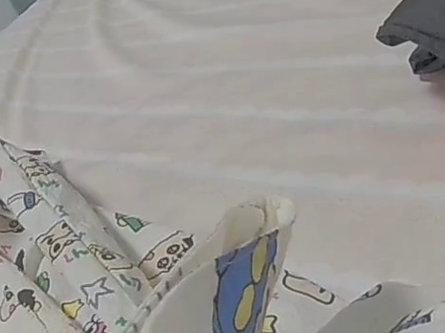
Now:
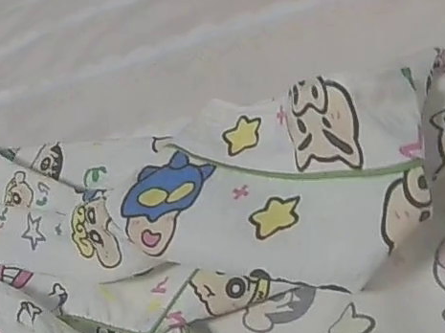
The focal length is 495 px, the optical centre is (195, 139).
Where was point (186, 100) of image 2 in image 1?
[329, 246]
